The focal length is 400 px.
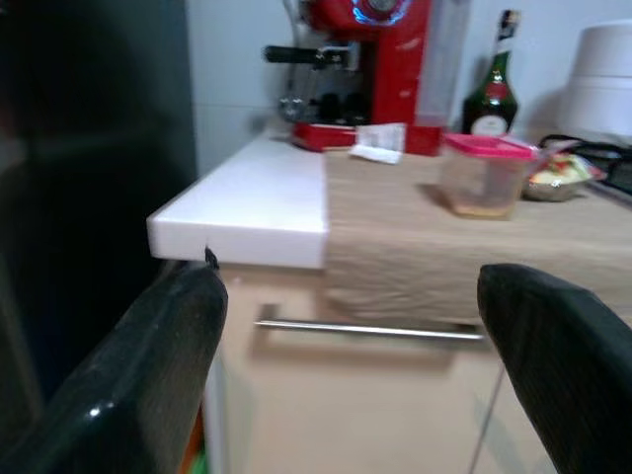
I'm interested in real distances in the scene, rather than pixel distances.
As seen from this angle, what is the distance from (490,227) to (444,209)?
50 millimetres

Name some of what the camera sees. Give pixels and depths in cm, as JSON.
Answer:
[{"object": "container", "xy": [486, 177], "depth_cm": 35.8}]

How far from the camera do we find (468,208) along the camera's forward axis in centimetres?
37.6

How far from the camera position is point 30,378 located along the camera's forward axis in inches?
15.18

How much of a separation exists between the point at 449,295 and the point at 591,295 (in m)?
0.270

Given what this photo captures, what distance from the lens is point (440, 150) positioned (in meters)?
0.657

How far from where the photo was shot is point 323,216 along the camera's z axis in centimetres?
35.6

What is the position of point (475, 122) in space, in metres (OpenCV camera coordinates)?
(0.284, -0.208, 0.726)

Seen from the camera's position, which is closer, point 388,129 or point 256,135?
point 388,129

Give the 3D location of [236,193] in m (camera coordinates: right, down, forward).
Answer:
(-0.085, -0.045, 0.407)

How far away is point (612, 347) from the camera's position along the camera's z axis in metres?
0.061

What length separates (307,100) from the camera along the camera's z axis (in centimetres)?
64.5

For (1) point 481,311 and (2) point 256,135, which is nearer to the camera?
(1) point 481,311

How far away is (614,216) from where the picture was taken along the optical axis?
410 millimetres

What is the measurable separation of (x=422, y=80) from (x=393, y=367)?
0.428 m

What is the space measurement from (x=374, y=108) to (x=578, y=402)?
600 millimetres

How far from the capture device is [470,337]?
34.6cm
